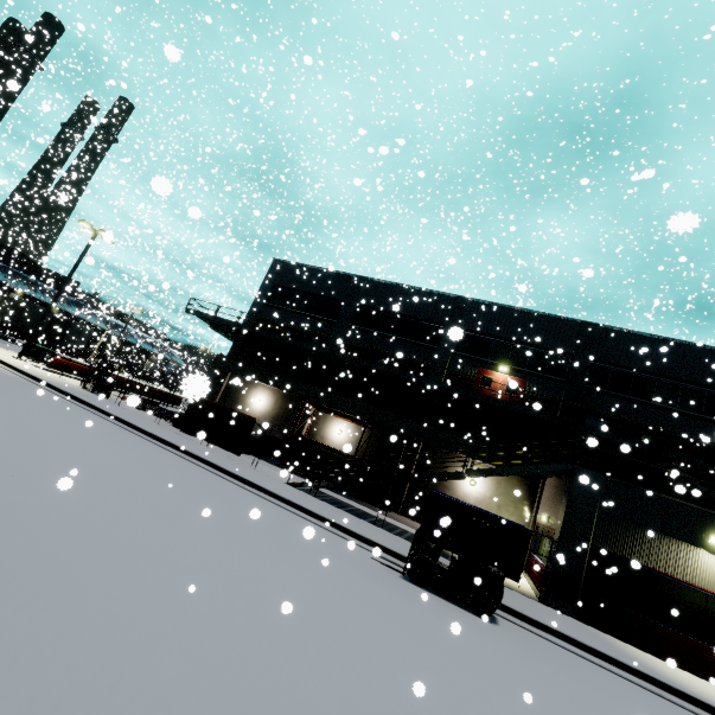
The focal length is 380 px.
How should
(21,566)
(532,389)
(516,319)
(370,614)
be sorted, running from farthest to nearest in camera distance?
(516,319)
(532,389)
(370,614)
(21,566)

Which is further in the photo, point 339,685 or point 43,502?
point 43,502

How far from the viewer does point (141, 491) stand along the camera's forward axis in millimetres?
9339

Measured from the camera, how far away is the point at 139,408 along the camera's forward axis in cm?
2437

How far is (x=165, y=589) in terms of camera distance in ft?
18.1

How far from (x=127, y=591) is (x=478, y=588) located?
27.9 feet

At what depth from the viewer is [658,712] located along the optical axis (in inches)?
325

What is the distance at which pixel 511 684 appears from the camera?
6.80 metres

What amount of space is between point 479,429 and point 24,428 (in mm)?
20254

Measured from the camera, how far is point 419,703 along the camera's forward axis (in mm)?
5163

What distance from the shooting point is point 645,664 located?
10.6m

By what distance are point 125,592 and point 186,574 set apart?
3.98ft

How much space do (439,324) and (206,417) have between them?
16.2 metres

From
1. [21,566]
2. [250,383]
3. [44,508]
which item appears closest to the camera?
[21,566]

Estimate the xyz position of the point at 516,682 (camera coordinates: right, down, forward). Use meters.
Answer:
(2.89, 5.91, 6.97)

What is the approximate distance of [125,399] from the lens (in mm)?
26186

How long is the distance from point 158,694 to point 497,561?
44.0 ft

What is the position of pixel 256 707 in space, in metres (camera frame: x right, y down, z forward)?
(-1.04, 3.62, 3.99)

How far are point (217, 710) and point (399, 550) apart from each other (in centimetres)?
953

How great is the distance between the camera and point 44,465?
852cm

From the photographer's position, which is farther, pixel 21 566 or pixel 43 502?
pixel 43 502

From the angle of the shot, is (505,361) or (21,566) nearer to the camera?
(21,566)

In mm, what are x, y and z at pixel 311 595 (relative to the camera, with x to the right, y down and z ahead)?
(-868, 4490, 7217)
